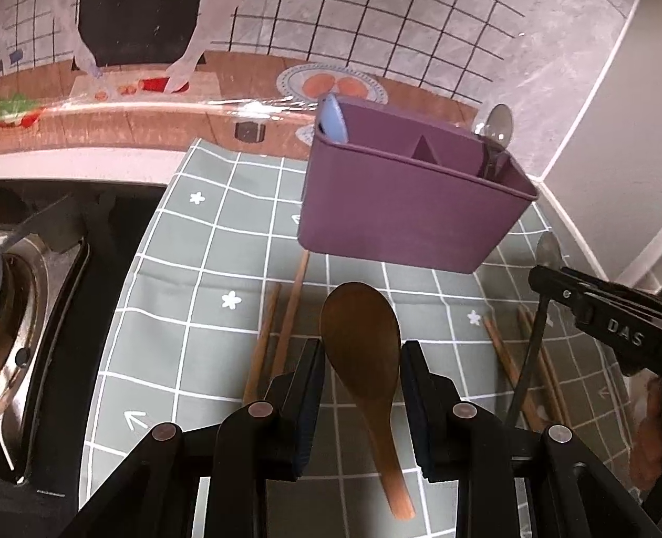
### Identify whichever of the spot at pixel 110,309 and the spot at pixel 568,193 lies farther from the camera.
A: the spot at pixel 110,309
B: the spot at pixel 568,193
B

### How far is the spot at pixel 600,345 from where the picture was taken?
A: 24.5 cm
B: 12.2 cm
A

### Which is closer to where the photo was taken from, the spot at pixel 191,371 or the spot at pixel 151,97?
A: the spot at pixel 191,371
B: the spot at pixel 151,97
A

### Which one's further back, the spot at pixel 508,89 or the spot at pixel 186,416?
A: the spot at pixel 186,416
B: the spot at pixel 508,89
B

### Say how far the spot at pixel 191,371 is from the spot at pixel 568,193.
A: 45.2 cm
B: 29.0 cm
A

